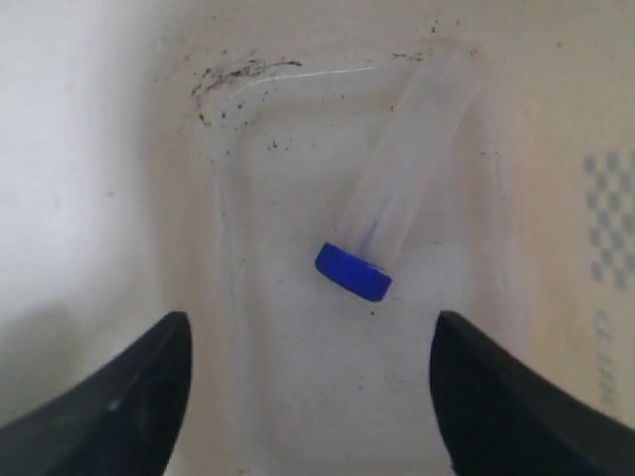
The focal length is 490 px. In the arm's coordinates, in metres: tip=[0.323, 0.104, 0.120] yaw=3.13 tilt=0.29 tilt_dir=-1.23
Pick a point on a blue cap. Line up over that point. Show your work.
Blue cap: at (355, 275)
Going straight down, the gripper lands at: (331, 277)
Error right in the picture ≈ 0.010 m
Error up in the picture ≈ 0.002 m
Picture right, in the arm's axes = (cos(yaw), sin(yaw)) = (cos(3.13), sin(3.13)) = (-1.000, 0.012)
Picture up, in the arm's axes = (-sin(yaw), cos(yaw)) = (-0.012, -1.000)
Move = error right * picture right + error up * picture up = 0.010 * (-1.000, 0.012) + 0.002 * (-0.012, -1.000) = (-0.010, -0.002) m
Goal = tip + move = (0.323, 0.104) + (-0.010, -0.002) = (0.313, 0.102) m
Length of the move = sqrt((-0.010)^2 + (-0.002)^2) = 0.010 m
Lined up already (within 0.02 m)? 0.010 < 0.02, so yes
